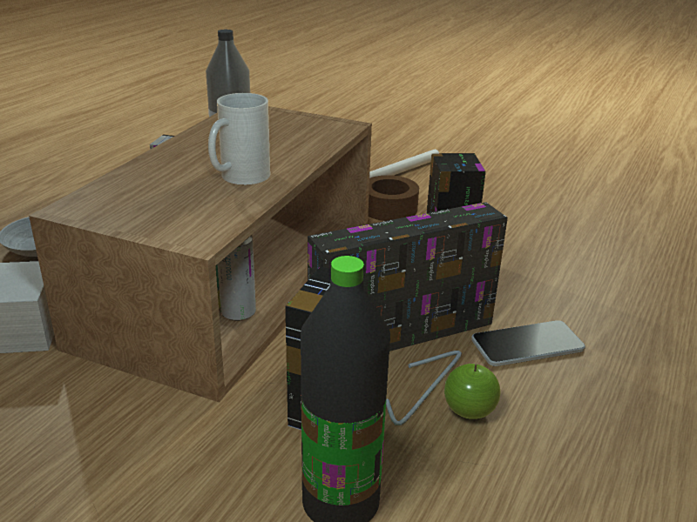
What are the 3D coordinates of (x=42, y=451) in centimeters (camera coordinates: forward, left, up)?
(89.2, 37.0, -23.1)

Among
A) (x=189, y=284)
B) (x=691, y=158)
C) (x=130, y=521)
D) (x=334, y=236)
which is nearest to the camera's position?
(x=130, y=521)

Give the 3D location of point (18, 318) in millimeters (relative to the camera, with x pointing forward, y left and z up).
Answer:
(1030, 460, -81)

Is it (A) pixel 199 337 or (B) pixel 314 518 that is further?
(A) pixel 199 337

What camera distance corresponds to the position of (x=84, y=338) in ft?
3.370

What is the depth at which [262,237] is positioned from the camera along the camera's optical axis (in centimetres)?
134.6

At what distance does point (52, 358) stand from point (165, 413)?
8.48 inches

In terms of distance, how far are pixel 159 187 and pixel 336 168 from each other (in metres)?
0.396

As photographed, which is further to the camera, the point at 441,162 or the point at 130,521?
the point at 441,162

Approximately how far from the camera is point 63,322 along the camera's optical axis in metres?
1.029

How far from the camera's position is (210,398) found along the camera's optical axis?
0.980 meters

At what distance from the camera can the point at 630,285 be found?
4.130 feet

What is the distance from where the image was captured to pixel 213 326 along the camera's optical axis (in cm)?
91.7

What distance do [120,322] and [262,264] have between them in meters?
0.330

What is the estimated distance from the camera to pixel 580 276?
1.282 metres

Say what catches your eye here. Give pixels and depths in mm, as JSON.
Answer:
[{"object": "phone", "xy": [527, 343], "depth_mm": 1095}]

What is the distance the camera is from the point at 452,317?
43.47 inches

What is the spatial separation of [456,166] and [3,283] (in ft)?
2.319
